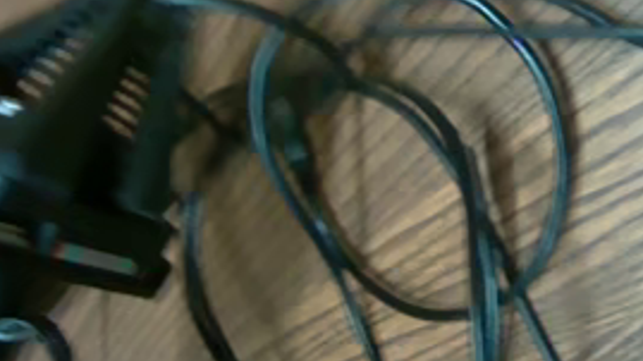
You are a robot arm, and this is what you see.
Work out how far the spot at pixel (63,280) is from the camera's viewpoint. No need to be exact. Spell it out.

Twenty-six centimetres.

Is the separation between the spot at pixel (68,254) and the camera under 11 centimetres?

No.

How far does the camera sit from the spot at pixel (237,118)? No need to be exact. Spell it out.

Thirty-six centimetres.

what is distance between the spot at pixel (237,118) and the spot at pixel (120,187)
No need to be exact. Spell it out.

Ten centimetres.

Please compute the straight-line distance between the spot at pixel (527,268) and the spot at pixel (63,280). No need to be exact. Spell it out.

Fifteen centimetres.

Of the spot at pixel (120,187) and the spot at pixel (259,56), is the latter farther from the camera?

Yes.

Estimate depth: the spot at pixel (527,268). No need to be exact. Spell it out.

Twenty-six centimetres.

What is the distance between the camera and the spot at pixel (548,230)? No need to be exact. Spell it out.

Twenty-five centimetres.

